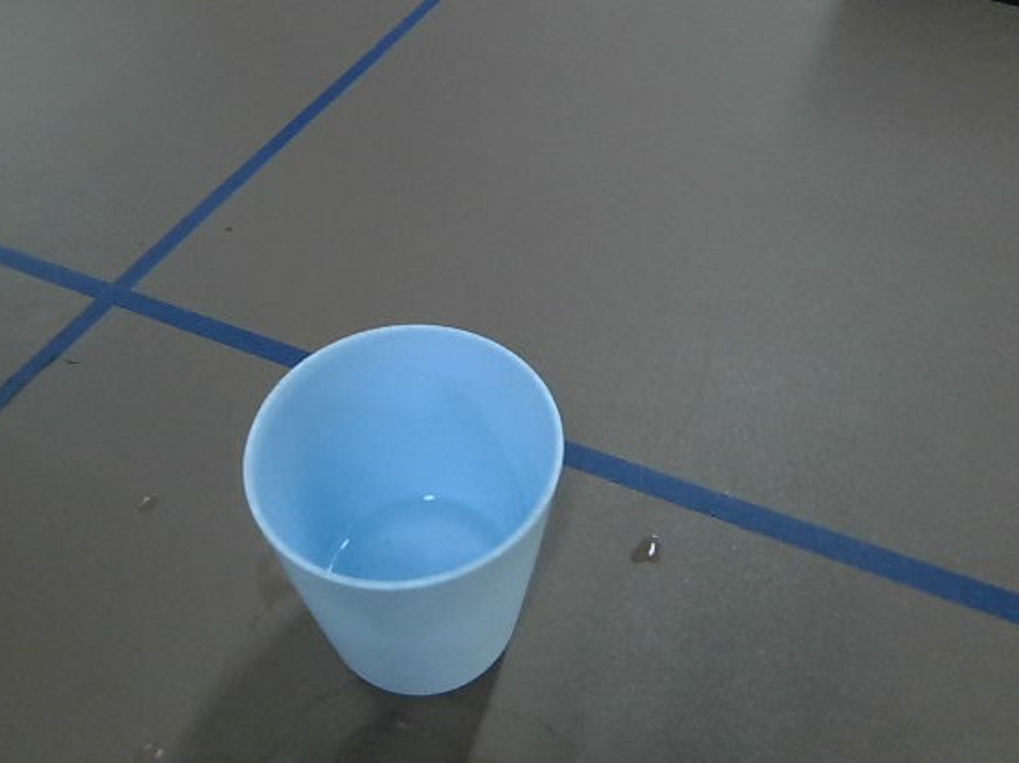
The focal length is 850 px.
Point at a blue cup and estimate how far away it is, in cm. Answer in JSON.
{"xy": [404, 457], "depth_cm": 26.0}
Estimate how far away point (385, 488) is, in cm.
26.7
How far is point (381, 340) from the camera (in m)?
0.230
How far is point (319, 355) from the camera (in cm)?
22.7
